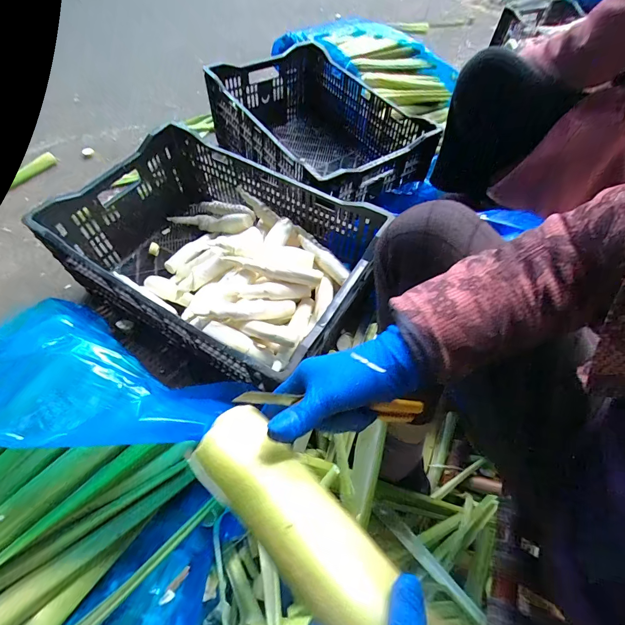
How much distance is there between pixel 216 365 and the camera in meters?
0.683

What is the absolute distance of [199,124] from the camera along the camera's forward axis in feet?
3.662

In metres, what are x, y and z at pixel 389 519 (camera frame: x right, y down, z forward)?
(0.122, 0.327, 0.552)

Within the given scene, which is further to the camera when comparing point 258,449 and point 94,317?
point 94,317

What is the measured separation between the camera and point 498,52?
0.674 meters

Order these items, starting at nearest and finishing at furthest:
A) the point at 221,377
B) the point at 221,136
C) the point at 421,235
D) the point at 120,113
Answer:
the point at 421,235 < the point at 221,377 < the point at 221,136 < the point at 120,113

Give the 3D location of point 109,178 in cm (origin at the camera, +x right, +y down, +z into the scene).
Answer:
(-42.5, -28.0, 73.1)

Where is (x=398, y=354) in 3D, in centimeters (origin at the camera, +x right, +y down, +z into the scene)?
(7.1, 3.5, 29.0)

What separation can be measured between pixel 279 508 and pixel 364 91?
1.033 meters

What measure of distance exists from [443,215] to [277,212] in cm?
50.1

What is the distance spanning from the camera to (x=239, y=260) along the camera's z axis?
71.1 centimetres

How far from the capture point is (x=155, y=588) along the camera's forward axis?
52.3 centimetres

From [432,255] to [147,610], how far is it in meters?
0.631

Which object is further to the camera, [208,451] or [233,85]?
[233,85]

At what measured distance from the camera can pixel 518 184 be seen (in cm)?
78.8

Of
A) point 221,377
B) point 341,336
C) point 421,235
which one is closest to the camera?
point 421,235

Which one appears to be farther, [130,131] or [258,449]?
[130,131]

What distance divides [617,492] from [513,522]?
226 millimetres

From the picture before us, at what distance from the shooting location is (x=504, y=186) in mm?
795

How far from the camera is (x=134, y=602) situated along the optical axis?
0.513 m

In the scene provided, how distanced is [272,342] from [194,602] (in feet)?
1.380

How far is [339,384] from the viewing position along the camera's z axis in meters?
0.290

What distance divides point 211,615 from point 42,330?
0.514 m
